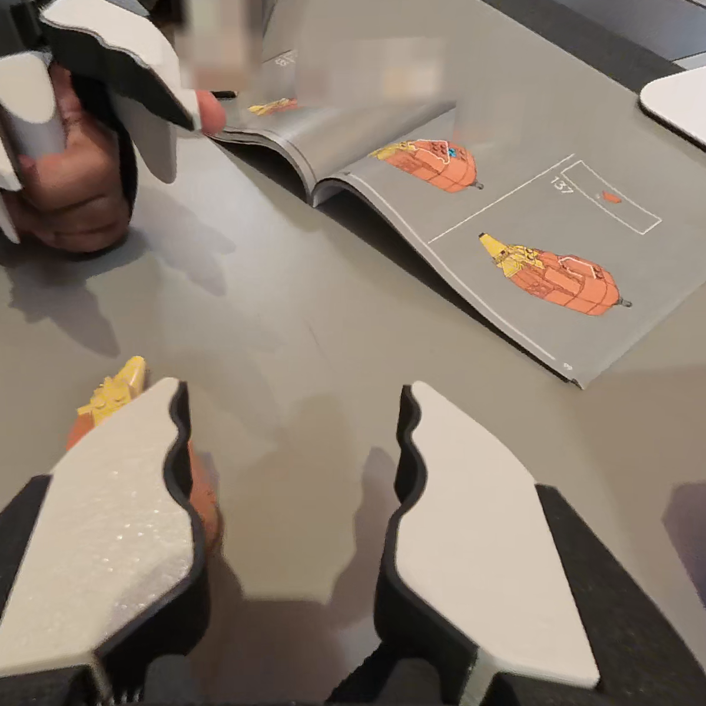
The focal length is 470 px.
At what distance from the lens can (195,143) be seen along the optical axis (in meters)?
0.348

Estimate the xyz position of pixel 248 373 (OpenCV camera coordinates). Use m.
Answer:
(-0.050, 0.010, 0.219)

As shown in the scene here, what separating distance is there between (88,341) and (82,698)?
0.212 metres

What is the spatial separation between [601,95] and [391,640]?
0.401 meters

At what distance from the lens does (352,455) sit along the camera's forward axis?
0.633 ft

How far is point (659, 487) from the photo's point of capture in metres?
0.187

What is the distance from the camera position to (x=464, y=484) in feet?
0.302

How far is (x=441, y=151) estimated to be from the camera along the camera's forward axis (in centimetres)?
28.3

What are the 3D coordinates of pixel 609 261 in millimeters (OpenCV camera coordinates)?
(124, -42, 261)

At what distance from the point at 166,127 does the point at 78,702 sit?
0.203 m

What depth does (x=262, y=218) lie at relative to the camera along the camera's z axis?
0.961ft

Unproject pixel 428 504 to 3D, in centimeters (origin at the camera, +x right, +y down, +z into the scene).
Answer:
(1.3, 2.8, 8.6)

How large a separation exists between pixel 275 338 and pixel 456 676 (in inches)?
7.31

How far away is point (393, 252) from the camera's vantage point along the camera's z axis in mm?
272

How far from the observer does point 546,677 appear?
60mm

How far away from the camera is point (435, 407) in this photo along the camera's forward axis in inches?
4.61
